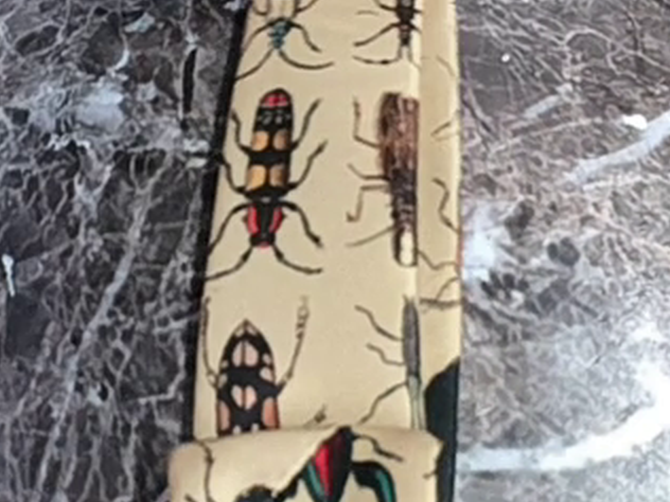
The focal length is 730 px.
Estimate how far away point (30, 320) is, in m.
0.121
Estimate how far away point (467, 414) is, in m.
0.109
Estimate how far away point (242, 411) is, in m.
0.104
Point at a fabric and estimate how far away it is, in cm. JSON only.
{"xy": [312, 481], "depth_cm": 8.6}
